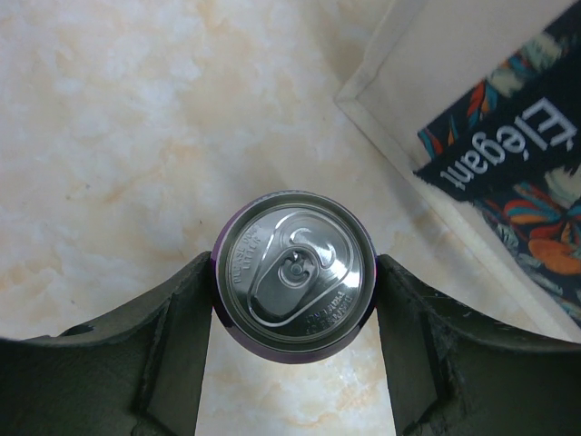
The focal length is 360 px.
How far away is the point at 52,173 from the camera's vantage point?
237 mm

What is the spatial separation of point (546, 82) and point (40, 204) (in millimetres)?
285

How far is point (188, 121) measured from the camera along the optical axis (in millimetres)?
248

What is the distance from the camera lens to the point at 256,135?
0.251 m

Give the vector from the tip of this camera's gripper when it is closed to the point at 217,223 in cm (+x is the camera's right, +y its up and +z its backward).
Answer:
(-5.4, 1.5, -9.3)

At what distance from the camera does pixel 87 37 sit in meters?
0.248

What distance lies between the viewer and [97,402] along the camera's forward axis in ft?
0.199

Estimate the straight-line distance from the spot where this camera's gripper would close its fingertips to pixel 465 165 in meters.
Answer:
0.112

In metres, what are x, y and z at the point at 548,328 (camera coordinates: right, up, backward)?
(0.181, -0.078, -0.251)

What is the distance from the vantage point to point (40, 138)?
23.8 centimetres

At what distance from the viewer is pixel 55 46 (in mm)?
246

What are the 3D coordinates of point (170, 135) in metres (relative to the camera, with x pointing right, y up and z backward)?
(-0.087, 0.058, -0.246)

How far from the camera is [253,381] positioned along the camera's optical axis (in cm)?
23.3

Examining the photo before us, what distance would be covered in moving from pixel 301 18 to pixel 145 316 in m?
0.253

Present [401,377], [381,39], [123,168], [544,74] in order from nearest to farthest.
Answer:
1. [401,377]
2. [544,74]
3. [381,39]
4. [123,168]

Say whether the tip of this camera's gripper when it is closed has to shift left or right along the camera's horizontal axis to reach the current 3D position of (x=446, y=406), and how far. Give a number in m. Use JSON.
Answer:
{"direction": "right", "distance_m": 0.031}

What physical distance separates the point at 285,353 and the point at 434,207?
0.178 m

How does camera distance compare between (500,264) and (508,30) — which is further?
(500,264)

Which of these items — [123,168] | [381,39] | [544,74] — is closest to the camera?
[544,74]

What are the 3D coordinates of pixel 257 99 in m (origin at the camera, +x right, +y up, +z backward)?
(-0.027, 0.085, -0.254)

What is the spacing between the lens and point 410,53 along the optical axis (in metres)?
0.186

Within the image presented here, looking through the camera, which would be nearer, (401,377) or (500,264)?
(401,377)

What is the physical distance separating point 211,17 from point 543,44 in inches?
8.48

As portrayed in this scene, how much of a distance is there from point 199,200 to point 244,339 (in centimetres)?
14.1

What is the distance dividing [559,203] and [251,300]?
14.9 cm

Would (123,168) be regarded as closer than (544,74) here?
No

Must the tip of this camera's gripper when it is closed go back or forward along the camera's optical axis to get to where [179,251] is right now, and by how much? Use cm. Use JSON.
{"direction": "forward", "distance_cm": 8.9}
